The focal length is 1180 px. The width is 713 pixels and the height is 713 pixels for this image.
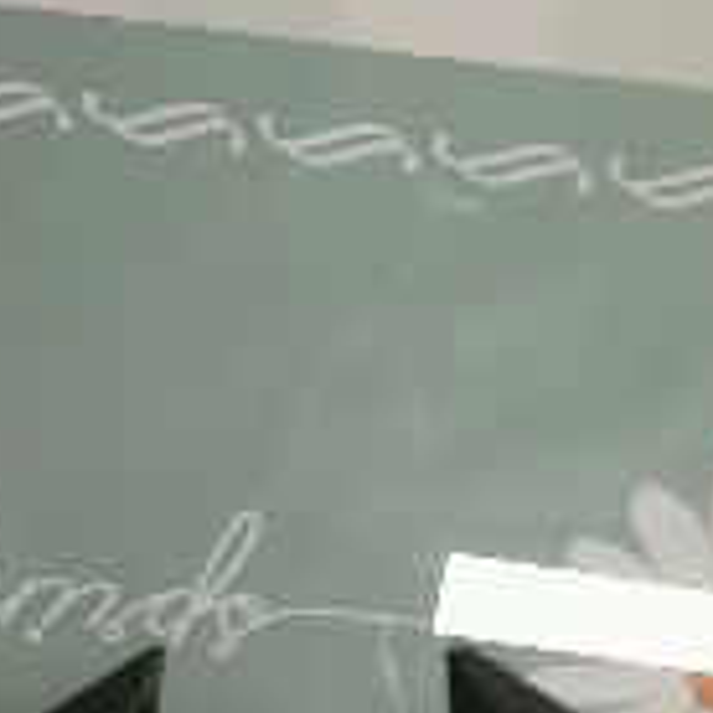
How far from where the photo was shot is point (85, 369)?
0.263 meters

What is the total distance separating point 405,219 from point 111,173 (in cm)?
6.1

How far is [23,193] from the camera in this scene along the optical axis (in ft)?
0.809

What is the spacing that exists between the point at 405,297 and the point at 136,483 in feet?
0.256

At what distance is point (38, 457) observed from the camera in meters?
0.273

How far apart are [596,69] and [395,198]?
4.5cm

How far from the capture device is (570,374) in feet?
0.855

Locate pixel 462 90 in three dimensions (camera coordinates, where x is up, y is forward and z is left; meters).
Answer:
(0.051, 0.235, -0.020)

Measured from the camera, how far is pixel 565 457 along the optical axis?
0.270 m

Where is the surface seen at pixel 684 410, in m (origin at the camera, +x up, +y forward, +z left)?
(-0.012, 0.263, -0.072)

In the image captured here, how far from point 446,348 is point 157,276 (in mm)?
64

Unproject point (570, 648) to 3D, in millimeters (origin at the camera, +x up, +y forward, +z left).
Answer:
(-73, 293, -53)

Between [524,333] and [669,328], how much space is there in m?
0.030

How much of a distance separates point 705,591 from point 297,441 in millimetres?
105

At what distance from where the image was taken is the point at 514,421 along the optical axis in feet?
0.873

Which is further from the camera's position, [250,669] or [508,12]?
[250,669]

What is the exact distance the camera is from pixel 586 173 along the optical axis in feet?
0.791

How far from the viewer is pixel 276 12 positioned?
230 mm

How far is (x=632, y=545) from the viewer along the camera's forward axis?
279 mm
